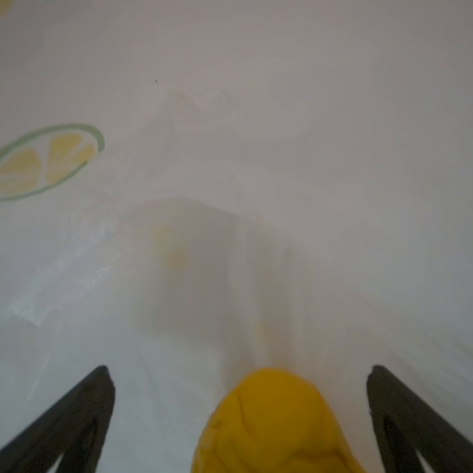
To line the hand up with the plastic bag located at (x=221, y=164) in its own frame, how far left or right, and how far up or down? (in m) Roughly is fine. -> left by 0.01 m and up by 0.04 m
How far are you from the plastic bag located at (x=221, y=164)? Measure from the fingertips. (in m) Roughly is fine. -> roughly 0.15 m
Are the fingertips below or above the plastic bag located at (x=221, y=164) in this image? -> below
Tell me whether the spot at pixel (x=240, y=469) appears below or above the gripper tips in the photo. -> below
